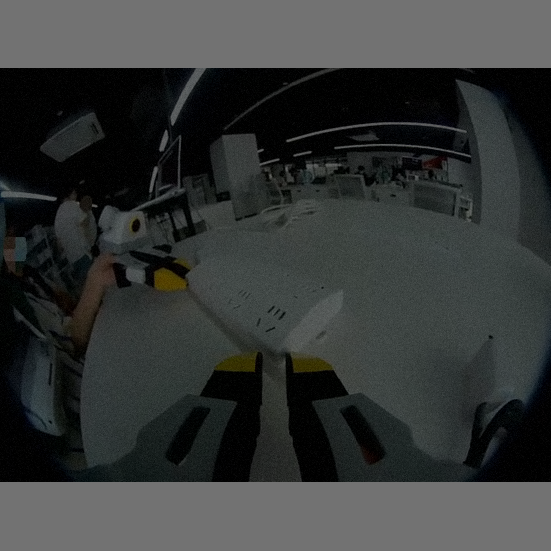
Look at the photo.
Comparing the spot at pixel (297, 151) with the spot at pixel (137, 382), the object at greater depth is the spot at pixel (297, 151).
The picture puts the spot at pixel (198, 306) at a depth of 23.1 centimetres.
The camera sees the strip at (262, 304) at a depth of 16.6 centimetres.
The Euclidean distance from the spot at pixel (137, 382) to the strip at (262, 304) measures 15.1 centimetres.
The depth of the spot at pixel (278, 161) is 474.8 centimetres.
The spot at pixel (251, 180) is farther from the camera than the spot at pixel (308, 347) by 366.8 centimetres.
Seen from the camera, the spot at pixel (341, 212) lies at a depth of 60.5 centimetres.
